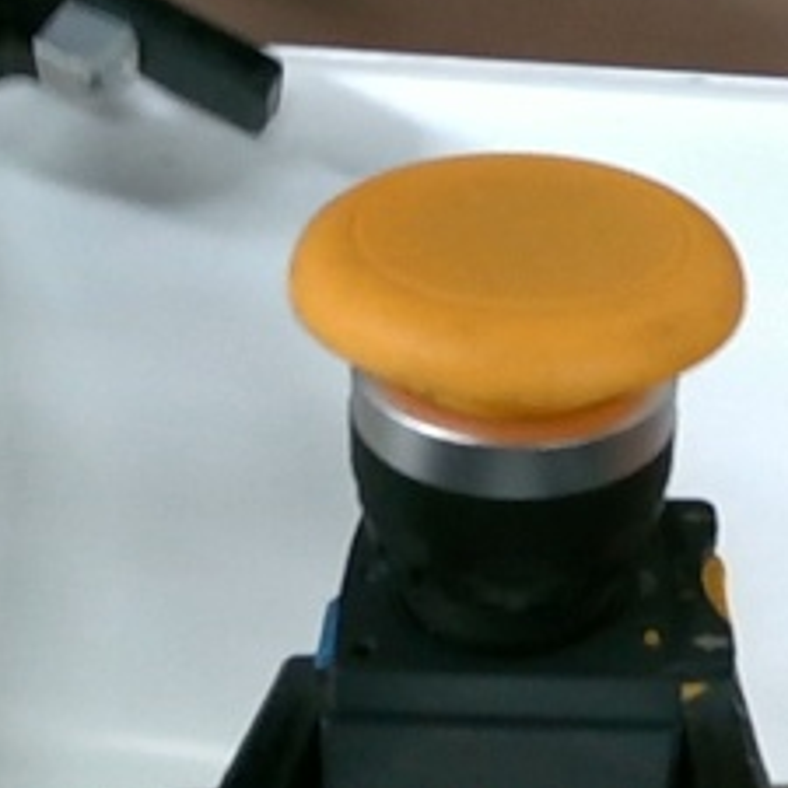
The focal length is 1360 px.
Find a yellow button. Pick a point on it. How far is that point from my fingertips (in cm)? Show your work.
Where the fingertips would meet: pixel (506, 723), depth: about 16.4 cm
Yellow button: pixel (506, 285), depth: about 10.9 cm
Ahead = object depth - fingertip depth = 10.9 - 16.4 = -5.5 cm
Right of the fingertips: about 0.4 cm
Down from the fingertips: about -5.5 cm
Total distance = sqrt(ahead^2 + right^2 + down^2) = sqrt((-5.5)^2 + 0.4^2 + (-5.5)^2) = 7.8 cm
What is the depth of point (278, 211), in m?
0.277
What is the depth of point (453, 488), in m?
0.112
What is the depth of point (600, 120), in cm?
26.1
